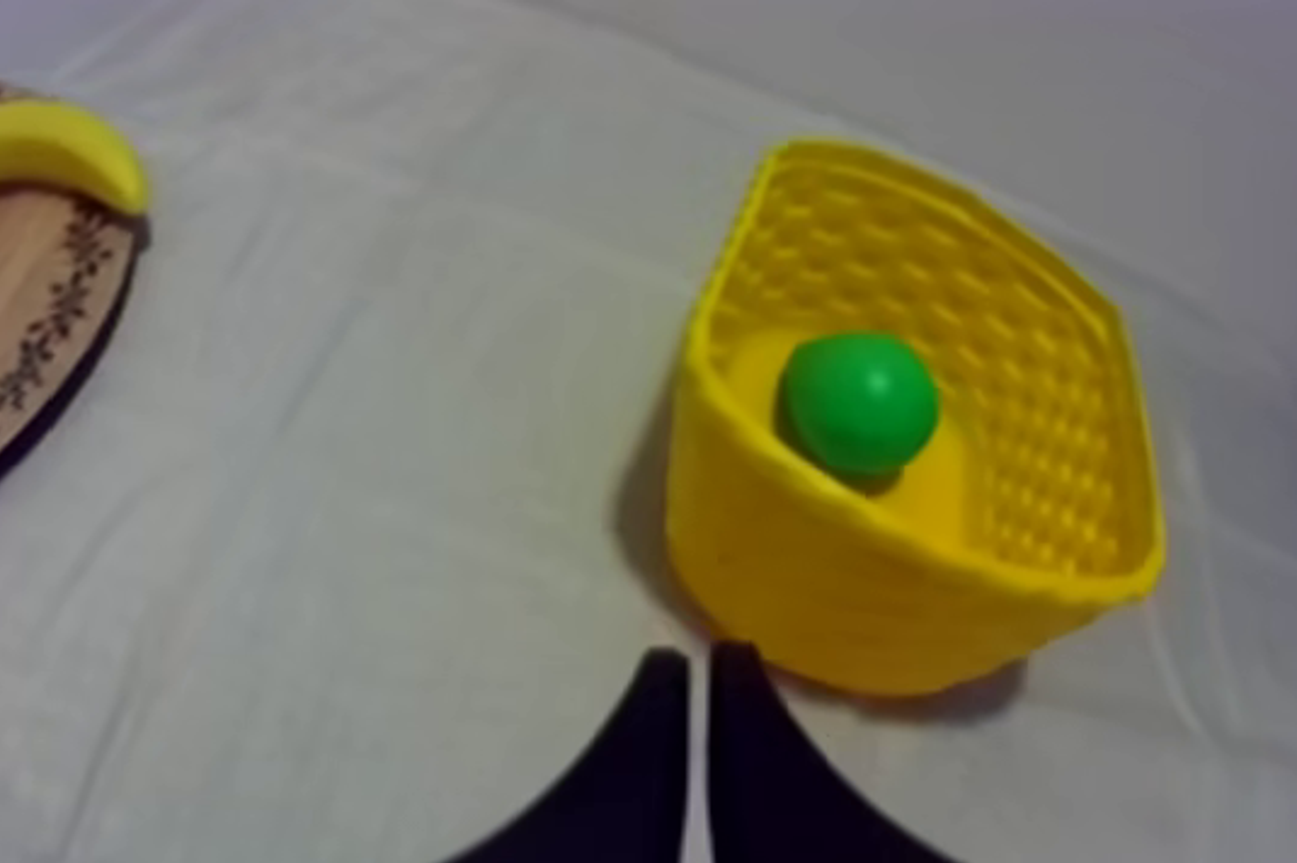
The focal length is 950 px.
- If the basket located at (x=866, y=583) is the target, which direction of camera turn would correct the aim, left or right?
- Right.
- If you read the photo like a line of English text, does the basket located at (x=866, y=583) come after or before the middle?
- After.
